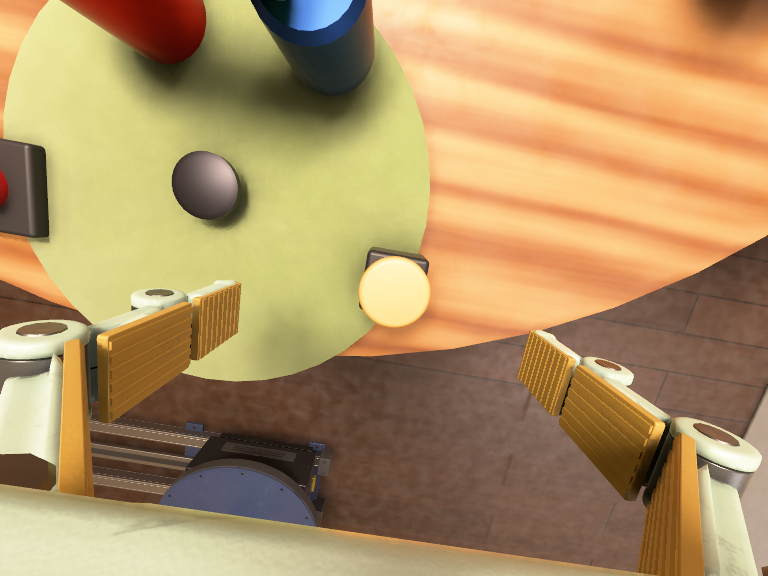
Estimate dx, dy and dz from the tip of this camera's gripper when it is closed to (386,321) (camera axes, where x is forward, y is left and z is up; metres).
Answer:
(0.033, -0.002, 0.002)

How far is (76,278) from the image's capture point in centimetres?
28.9

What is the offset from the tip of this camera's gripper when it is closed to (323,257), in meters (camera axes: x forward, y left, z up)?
(0.085, 0.053, 0.053)

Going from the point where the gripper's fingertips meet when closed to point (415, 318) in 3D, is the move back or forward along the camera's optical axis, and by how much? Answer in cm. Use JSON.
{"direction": "forward", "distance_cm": 3.3}

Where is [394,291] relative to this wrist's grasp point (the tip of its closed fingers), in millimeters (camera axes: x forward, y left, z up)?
(28, -8, 24)

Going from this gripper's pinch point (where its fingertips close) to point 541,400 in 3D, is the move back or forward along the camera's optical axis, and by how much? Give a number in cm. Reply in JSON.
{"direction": "back", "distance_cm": 2.5}

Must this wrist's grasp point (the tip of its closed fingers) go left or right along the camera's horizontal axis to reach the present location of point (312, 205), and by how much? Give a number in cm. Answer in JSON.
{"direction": "left", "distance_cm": 6.0}

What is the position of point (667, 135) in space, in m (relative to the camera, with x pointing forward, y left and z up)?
(0.268, -0.237, 0.127)

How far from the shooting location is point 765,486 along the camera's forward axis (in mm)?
1200

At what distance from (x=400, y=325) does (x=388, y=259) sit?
49mm

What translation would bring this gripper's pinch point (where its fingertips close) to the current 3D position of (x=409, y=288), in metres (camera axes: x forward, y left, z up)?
(0.028, -0.018, 0.026)

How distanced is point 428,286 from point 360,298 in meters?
0.049

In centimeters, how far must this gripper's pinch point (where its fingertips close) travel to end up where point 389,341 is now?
11.4

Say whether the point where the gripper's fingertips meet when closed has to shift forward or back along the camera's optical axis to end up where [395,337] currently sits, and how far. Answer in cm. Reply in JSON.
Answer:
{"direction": "forward", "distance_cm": 11.0}

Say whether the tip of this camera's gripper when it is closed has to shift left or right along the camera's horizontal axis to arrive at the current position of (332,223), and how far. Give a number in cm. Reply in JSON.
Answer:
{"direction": "left", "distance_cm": 4.4}

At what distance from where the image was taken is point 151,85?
25.5 cm

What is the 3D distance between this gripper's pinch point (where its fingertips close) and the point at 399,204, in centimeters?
12.3

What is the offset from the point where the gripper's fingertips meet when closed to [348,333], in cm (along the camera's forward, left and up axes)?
(10.1, 3.3, -1.6)

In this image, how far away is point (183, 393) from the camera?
3.764ft

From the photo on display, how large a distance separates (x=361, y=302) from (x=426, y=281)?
48 mm
